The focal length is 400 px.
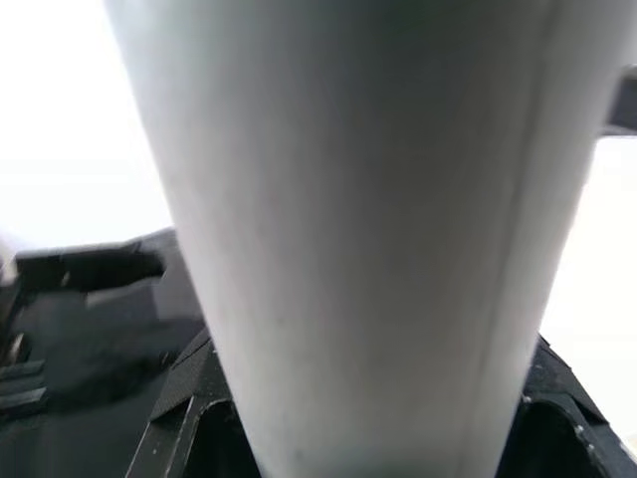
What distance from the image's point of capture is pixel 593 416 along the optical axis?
60 millimetres

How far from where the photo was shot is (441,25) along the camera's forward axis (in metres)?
0.04

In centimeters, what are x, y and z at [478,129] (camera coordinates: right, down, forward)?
(1.6, -1.1, 4.1)

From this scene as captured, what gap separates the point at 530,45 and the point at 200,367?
63mm

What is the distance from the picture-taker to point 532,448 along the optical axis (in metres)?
0.06

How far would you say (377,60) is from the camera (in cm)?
3.9

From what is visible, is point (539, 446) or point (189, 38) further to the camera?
point (539, 446)

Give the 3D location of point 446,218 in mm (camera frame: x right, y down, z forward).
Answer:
(14, -2, 46)

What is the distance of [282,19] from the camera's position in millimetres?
39

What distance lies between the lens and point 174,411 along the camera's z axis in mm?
61

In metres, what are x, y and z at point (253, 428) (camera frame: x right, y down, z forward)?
(-0.011, 0.031, 0.064)

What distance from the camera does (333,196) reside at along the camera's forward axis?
0.149ft

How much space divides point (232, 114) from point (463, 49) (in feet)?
0.08

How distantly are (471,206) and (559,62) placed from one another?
0.02 meters

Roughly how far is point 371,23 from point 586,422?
0.206ft

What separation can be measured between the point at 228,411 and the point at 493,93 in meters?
0.06

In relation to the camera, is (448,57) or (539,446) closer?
(448,57)

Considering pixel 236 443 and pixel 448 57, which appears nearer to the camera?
pixel 448 57

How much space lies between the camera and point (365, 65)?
3.9 centimetres

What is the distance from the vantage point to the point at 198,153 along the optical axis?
0.162 ft
